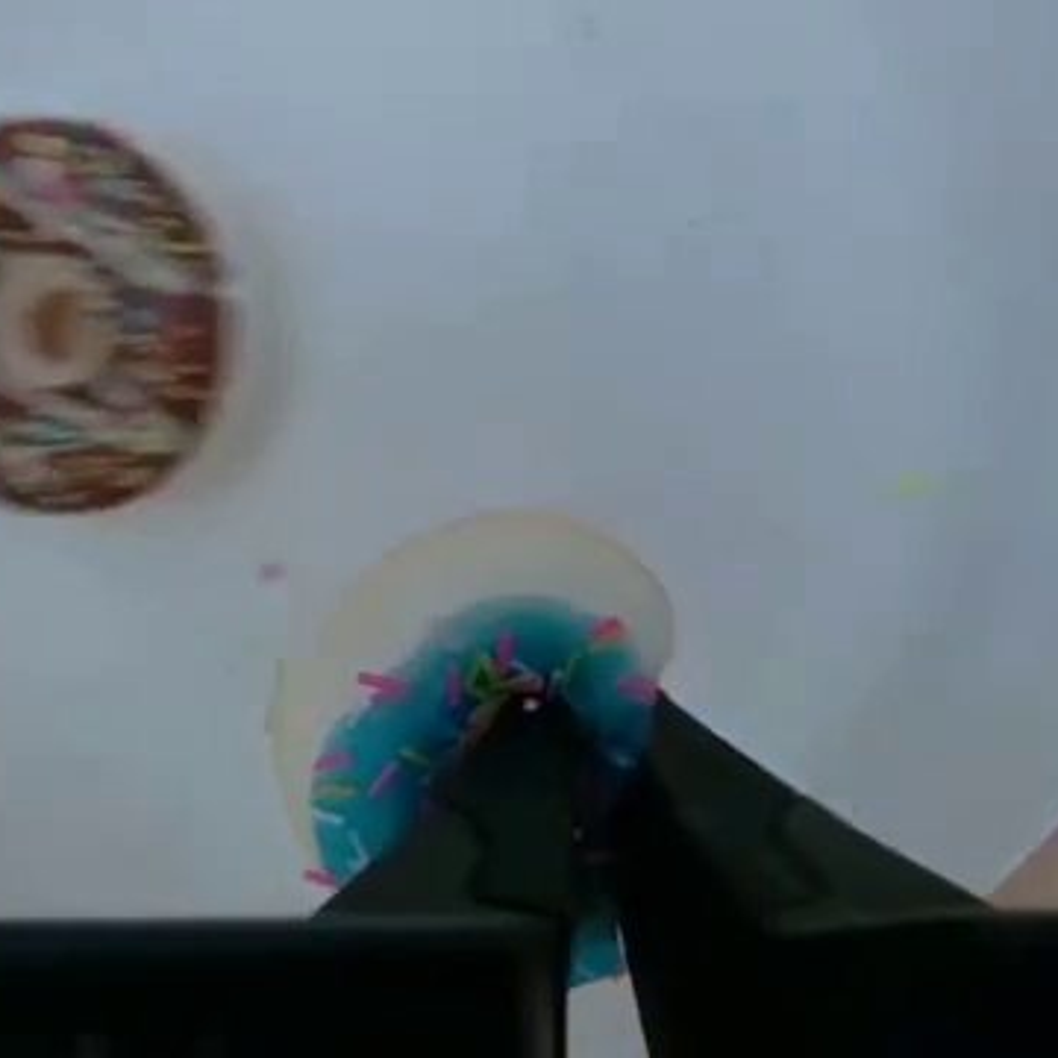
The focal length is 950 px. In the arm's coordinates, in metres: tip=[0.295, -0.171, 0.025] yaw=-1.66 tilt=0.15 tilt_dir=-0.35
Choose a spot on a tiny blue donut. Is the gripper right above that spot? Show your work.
Tiny blue donut: pixel (454, 706)
Where the gripper would land: (547, 632)
Gap right in the image ≈ -0.013 m
Gap up in the image ≈ 0.004 m
Image right, in the arm's axes = (cos(yaw), sin(yaw)) = (cos(-1.66), sin(-1.66)) = (-0.089, -0.996)
Image up, in the arm's axes = (-sin(yaw), cos(yaw)) = (0.996, -0.089)
Move = gap right × image right + gap up × image up = -0.013 × (-0.089, -0.996) + 0.004 × (0.996, -0.089) = (0.005, 0.013) m
Target = tip + move = (0.295, -0.171) + (0.005, 0.013) = (0.300, -0.158) m
Length of the move = √(0.005² + 0.013²) = 0.014 m
Lined up (within 0.02 m)? 0.014 < 0.02, so yes
